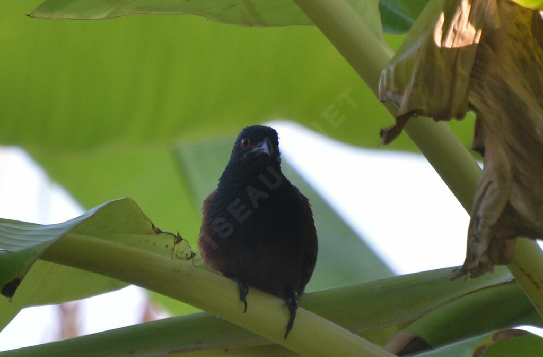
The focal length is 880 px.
What does the bird at (260, 223) measure across? Tell me briefly. Just about 10.3 cm.
